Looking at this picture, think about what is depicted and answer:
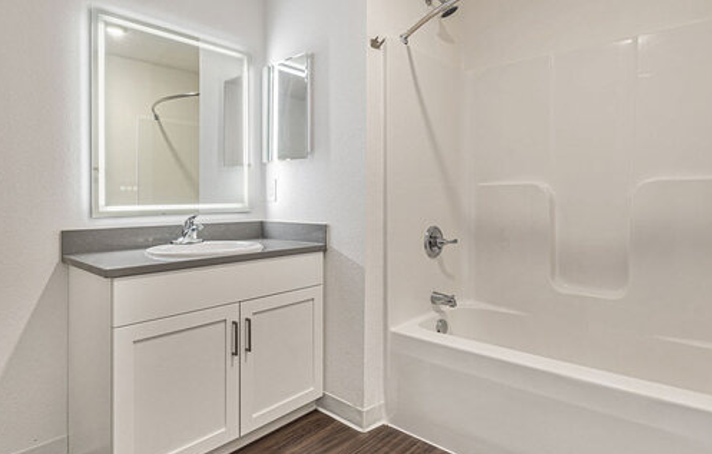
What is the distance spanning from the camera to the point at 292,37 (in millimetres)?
2310

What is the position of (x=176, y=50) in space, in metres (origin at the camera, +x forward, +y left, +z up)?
(2.18, 0.93, 0.93)

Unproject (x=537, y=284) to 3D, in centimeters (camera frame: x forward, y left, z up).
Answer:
(223, -104, -32)

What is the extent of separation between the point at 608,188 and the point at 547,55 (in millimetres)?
812

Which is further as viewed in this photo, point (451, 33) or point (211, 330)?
point (451, 33)

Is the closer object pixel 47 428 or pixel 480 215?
pixel 47 428

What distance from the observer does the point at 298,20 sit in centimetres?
227

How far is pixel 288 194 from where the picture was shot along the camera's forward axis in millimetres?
2399

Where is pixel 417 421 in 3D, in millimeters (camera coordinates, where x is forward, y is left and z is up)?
(1904, -293, -896)

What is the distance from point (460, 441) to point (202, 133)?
2026mm

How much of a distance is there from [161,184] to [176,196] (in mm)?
103

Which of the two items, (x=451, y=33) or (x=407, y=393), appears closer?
(x=407, y=393)

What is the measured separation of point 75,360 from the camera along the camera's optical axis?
181 centimetres

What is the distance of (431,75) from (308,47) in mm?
706

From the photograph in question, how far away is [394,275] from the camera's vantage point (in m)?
2.08

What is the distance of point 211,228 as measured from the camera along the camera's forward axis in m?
2.33

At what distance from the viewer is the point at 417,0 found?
2164 mm

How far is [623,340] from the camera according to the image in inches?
75.6

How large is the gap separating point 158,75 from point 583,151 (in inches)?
88.2

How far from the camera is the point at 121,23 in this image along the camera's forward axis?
199cm

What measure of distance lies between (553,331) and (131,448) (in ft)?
6.48
